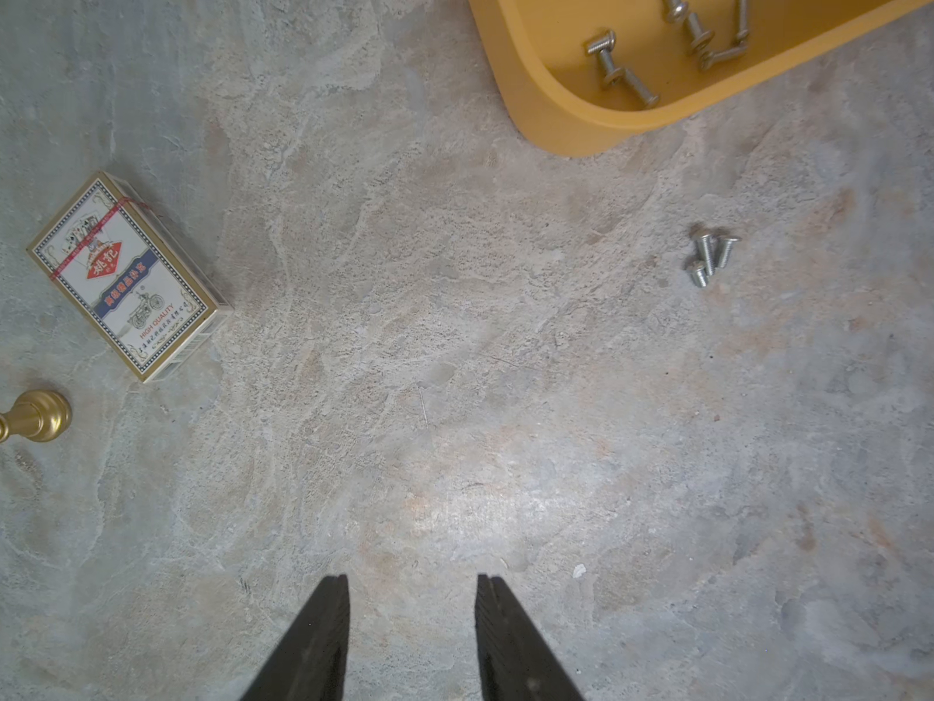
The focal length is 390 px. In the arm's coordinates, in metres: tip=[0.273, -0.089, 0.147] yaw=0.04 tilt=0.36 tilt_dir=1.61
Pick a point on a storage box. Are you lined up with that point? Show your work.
Storage box: pixel (104, 249)
Spot straight below the gripper: (419, 428)
Offset right in the image ≈ -0.159 m
Offset up in the image ≈ 0.093 m
Image right, in the arm's axes = (cos(yaw), sin(yaw)) = (cos(0.04), sin(0.04)) = (0.999, 0.040)
Image up, in the arm's axes = (-sin(yaw), cos(yaw)) = (-0.040, 0.999)
Move = offset right × image right + offset up × image up = -0.159 × (0.999, 0.040) + 0.093 × (-0.040, 0.999) = (-0.163, 0.087) m
Target = tip + move = (0.273, -0.089) + (-0.163, 0.087) = (0.110, -0.002) m
Distance to move = √((-0.163)² + 0.087²) = 0.185 m
Lined up (within 0.02 m)? 0.185 ≥ 0.02, so no
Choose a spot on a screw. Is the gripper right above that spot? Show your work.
Screw: pixel (711, 56)
Spot straight below the gripper: (419, 428)
Offset right in the image ≈ 0.145 m
Offset up in the image ≈ 0.177 m
Image right, in the arm's axes = (cos(yaw), sin(yaw)) = (cos(0.04), sin(0.04)) = (0.999, 0.040)
Image up, in the arm's axes = (-sin(yaw), cos(yaw)) = (-0.040, 0.999)
Move = offset right × image right + offset up × image up = 0.145 × (0.999, 0.040) + 0.177 × (-0.040, 0.999) = (0.138, 0.183) m
Target = tip + move = (0.273, -0.089) + (0.138, 0.183) = (0.411, 0.094) m
Distance to move = √(0.138² + 0.183²) = 0.229 m
Lined up (within 0.02 m)? 0.229 ≥ 0.02, so no
